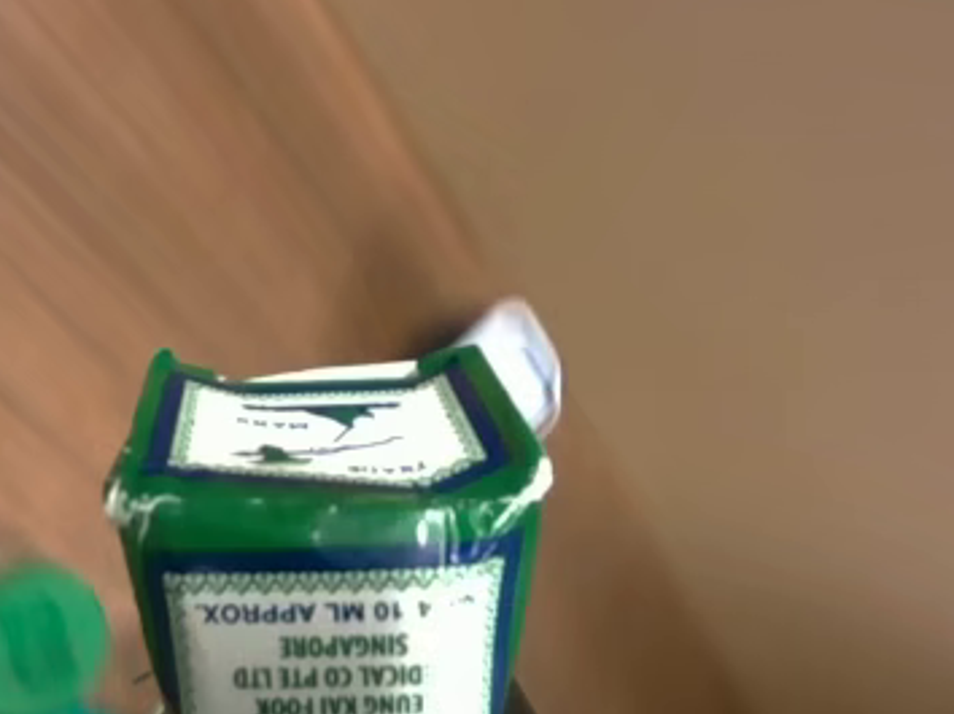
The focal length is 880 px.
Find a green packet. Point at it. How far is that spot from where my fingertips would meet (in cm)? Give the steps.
Where the fingertips would meet: pixel (346, 712), depth ≈ 9.5 cm
Green packet: pixel (327, 494), depth ≈ 6.2 cm
Ahead = object depth − fingertip depth = 6.2 − 9.5 = -3.3 cm
Right of the fingertips ≈ -0.1 cm
Down from the fingertips ≈ -2.7 cm
Straight-line distance = √(ahead² + right² + down²) = √((-3.3)² + (-0.1)² + (-2.7)²) = 4.3 cm
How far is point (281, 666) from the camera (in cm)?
6.3
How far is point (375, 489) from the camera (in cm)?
6.3
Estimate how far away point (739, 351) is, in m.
0.611
